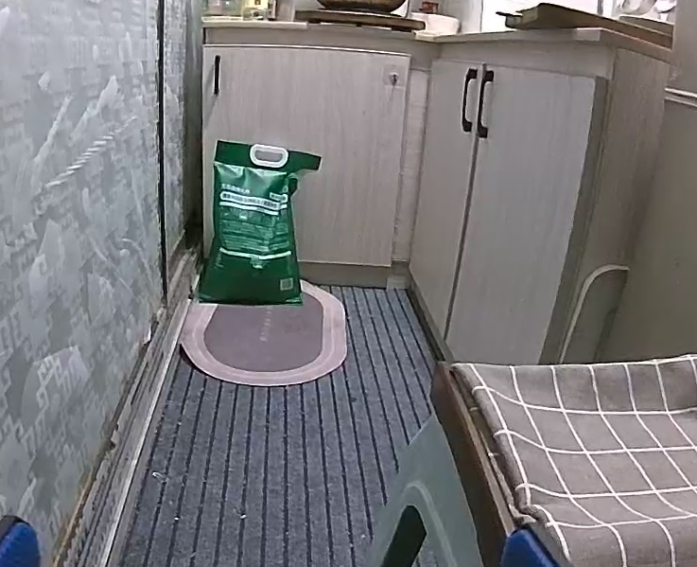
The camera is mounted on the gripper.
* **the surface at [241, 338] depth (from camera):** 4.4 ft.
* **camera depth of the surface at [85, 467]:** 2.1 ft.
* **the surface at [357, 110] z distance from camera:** 4.9 ft.
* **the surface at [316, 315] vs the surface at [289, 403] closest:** The surface at [289, 403].
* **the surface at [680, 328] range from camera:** 1.9 ft.
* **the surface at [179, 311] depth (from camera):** 4.2 ft.
